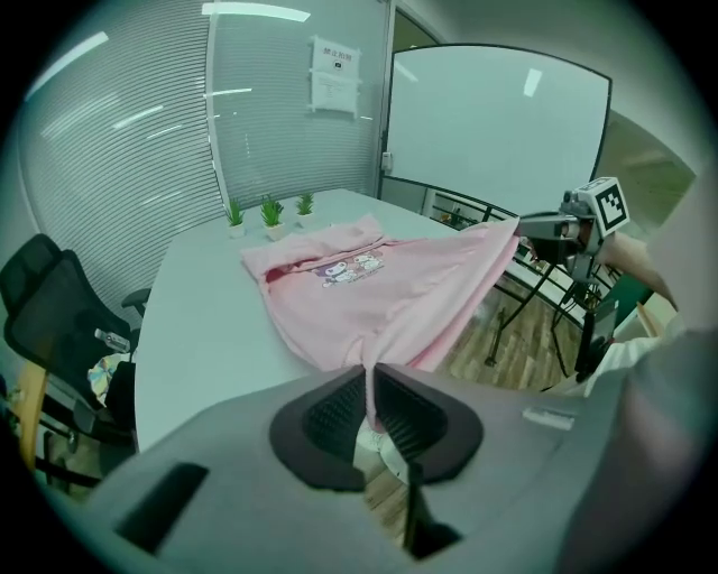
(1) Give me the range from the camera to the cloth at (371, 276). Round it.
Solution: 14 inches.
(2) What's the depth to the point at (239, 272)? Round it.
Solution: 14 inches.
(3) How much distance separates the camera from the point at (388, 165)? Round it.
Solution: 39 inches.
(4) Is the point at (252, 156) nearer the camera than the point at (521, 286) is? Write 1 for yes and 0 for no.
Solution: 1
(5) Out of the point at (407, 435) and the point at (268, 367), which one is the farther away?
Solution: The point at (268, 367).
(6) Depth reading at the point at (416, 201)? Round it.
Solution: 74 inches.
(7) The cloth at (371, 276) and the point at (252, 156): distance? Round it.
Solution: 36 inches.
